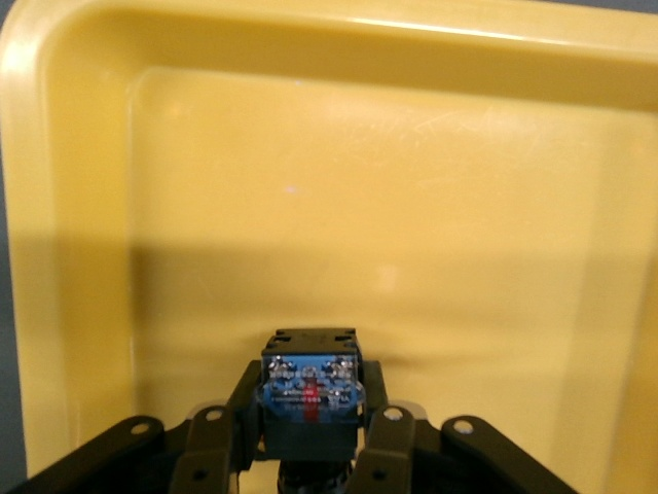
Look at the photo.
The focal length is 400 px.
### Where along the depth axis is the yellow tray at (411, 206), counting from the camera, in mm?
161 millimeters

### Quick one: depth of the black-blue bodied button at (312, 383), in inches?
5.2 inches

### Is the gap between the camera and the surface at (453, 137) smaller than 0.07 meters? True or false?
false

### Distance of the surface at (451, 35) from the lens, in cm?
12.3 centimeters

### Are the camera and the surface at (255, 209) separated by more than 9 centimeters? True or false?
true

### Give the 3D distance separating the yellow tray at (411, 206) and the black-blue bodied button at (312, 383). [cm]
7.8 centimeters

